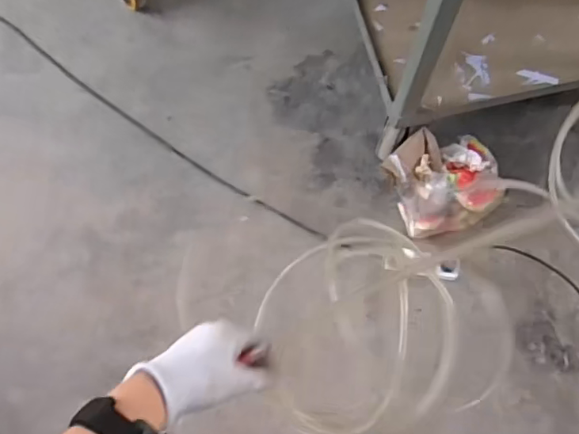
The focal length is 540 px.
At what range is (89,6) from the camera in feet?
5.502

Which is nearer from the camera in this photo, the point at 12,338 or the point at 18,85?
the point at 12,338

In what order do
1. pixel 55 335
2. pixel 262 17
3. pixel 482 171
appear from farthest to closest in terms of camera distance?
pixel 262 17
pixel 55 335
pixel 482 171

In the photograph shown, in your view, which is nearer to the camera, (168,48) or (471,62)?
(471,62)

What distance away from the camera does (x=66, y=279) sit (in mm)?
1423

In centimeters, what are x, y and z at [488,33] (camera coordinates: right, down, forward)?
(49.4, -45.6, 135.1)

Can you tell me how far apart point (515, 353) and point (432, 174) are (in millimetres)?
472

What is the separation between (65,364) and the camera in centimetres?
145.6

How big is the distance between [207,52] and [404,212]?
0.726 m

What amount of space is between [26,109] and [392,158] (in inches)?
40.39

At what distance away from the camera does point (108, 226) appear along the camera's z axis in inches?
56.72

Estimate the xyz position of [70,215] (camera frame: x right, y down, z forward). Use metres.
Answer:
(-0.575, -0.003, 1.426)

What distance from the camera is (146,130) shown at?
1.492 m

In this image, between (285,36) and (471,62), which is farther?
(285,36)

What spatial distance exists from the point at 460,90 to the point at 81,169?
99.3 cm

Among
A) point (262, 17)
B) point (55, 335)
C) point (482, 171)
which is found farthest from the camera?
point (262, 17)

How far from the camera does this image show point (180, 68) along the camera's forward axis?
5.087 feet

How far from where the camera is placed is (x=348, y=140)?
148.1 centimetres

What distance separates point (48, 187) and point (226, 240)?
1.630ft

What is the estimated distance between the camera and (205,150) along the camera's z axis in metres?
1.484

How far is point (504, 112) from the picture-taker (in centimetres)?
157.7

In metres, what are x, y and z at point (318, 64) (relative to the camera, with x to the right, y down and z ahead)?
(0.081, -0.434, 1.546)

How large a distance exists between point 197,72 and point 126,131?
0.263 m
